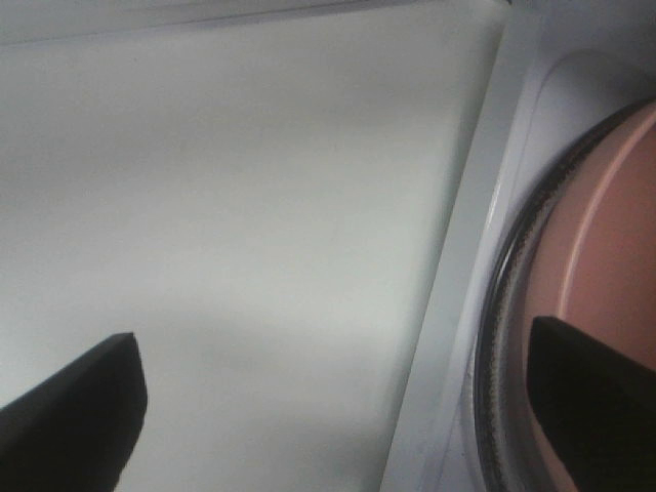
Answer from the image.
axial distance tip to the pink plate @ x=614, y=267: 92 mm
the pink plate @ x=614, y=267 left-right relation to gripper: right
